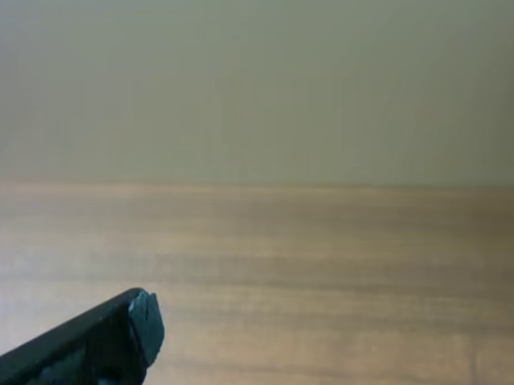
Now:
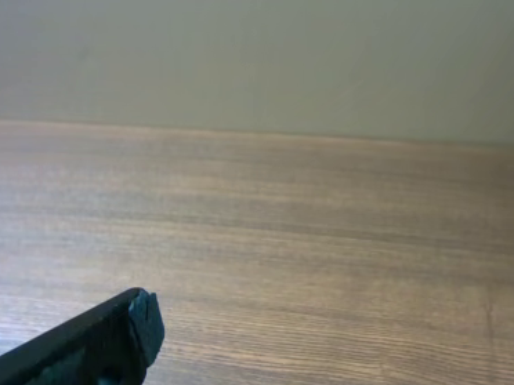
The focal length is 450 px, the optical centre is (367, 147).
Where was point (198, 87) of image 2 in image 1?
[180, 144]
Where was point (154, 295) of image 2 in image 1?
on the gripper
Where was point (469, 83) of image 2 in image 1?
[445, 130]
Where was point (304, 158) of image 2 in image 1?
[287, 210]
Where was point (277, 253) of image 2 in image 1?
[261, 310]
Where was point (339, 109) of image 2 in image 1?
[320, 160]
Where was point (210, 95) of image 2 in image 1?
[193, 152]
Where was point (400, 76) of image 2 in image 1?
[378, 126]
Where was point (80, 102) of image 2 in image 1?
[62, 163]
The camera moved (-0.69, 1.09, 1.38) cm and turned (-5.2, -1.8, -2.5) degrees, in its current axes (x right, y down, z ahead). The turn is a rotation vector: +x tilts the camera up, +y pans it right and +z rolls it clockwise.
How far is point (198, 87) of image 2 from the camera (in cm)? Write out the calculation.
In image 1: (180, 144)
Lens distortion: small
Corrected for the turn = (180, 144) rotated by (5.2, 1.8, 2.5) degrees = (197, 96)
Parallax in y = 96 - 87 = 9 px, too small to triangulate
Depth ≈ 63.0 cm
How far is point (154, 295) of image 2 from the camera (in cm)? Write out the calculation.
In image 1: it moves with the camera, so can't triangulate
Depth ≈ 9.5 cm
